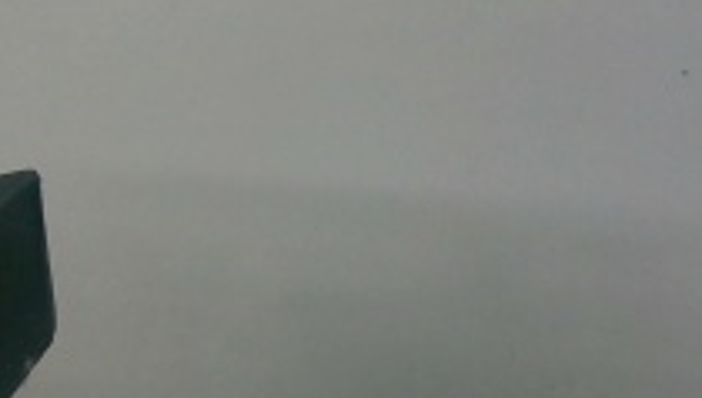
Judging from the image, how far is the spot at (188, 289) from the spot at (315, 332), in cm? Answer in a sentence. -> I'd say 3.0 cm.
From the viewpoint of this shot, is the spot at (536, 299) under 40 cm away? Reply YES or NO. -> YES
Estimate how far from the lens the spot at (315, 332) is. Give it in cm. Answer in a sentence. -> The camera is 15.6 cm from the spot at (315, 332).
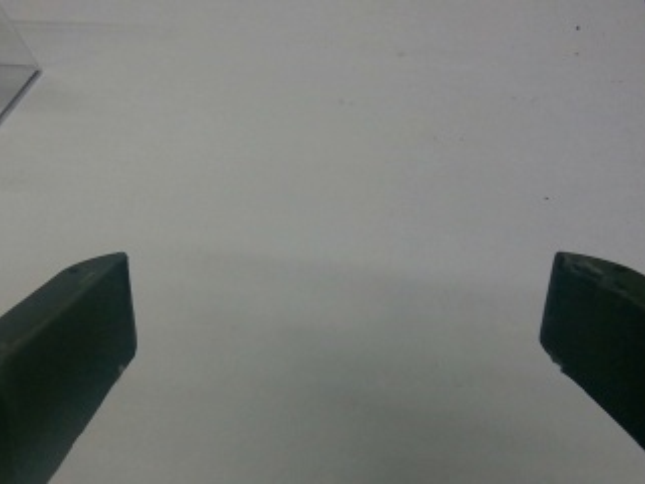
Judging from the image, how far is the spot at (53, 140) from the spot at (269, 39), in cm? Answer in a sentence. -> I'd say 13.5 cm.
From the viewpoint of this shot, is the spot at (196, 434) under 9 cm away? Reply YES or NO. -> NO
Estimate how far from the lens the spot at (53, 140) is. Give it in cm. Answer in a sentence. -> The camera is 21.9 cm from the spot at (53, 140).
